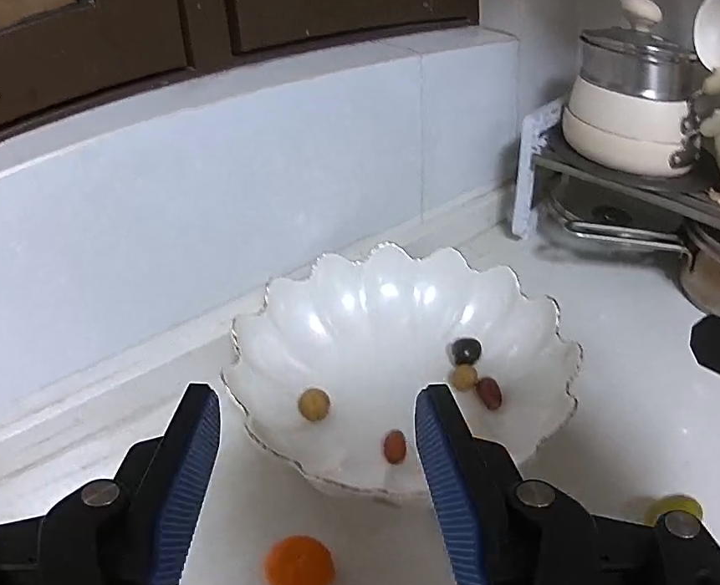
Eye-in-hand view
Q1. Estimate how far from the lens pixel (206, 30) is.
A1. About 15.5 inches.

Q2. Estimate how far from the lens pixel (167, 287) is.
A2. About 16.3 inches.

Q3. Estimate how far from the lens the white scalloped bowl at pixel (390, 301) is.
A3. About 19.9 inches.

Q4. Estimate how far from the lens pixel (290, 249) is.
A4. About 19.1 inches.

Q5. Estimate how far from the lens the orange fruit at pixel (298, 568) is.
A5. About 11.3 inches.

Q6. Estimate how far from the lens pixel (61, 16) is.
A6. About 12.1 inches.

